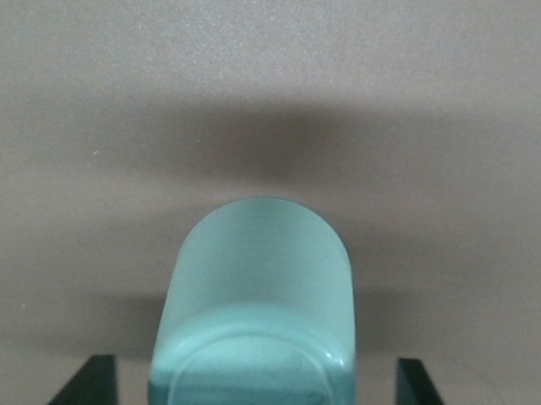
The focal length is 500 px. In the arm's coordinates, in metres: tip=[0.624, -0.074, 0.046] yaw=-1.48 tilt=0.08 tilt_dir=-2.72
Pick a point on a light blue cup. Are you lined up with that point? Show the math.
Light blue cup: pixel (253, 387)
Going straight down, the gripper lands at: (261, 372)
Gap right in the picture ≈ -0.001 m
Gap up in the picture ≈ 0.013 m (measured parallel to the ground, though from here the point appears below the landing spot)
Picture right, in the arm's axes = (cos(yaw), sin(yaw)) = (cos(-1.48), sin(-1.48)) = (0.091, -0.996)
Picture up, in the arm's axes = (-sin(yaw), cos(yaw)) = (0.996, 0.091)
Move = gap right · picture right + gap up · picture up = -0.001 · (0.091, -0.996) + 0.013 · (0.996, 0.091) = (0.013, 0.002) m
Target = tip + move = (0.624, -0.074) + (0.013, 0.002) = (0.637, -0.072) m
Length of the move = √(0.013² + 0.002²) = 0.013 m
Lined up (within 0.02 m)? 0.013 < 0.02, so yes
